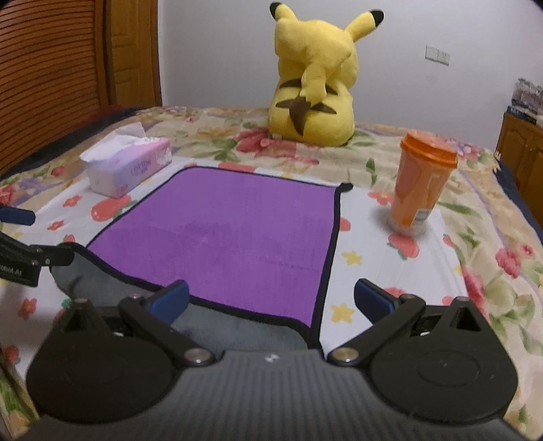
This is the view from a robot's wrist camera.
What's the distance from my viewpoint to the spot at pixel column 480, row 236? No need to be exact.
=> Approx. 34 cm
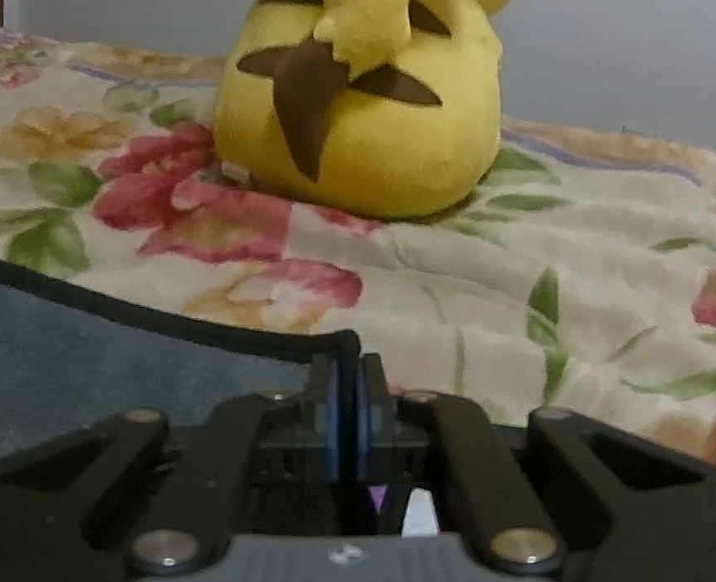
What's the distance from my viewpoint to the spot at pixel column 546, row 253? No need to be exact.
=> Approx. 45 cm
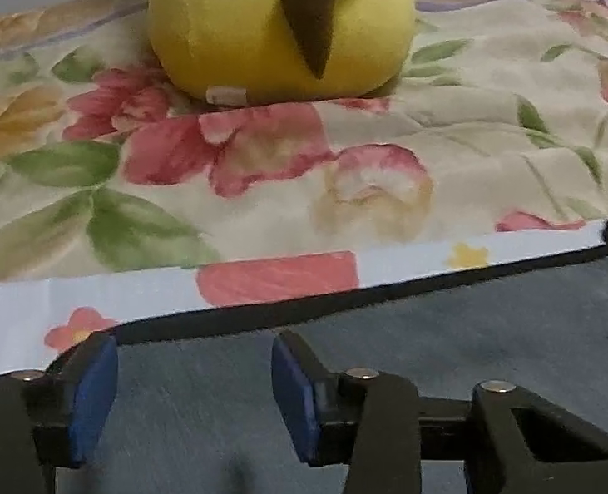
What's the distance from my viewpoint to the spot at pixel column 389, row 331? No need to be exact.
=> Approx. 25 cm
